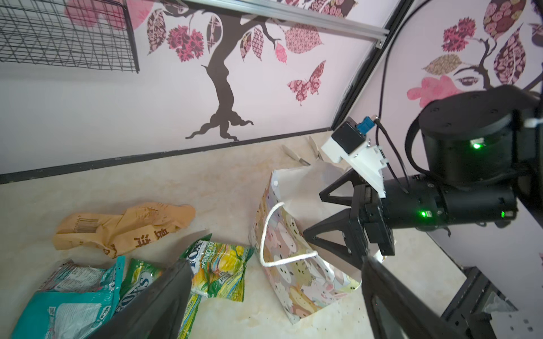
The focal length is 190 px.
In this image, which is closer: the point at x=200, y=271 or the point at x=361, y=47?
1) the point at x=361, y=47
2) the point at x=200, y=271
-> 2
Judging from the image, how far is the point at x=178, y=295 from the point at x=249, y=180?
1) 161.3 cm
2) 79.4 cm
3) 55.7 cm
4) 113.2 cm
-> 3
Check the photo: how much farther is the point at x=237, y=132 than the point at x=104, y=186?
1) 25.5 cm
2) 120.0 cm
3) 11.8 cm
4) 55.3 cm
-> 1
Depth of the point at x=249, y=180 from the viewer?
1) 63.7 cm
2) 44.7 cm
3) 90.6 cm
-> 1
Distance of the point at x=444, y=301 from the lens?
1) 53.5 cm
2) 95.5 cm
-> 1
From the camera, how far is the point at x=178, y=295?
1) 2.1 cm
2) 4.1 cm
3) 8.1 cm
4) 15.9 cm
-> 3
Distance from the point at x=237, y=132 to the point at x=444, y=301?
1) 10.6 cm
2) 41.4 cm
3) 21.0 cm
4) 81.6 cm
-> 4
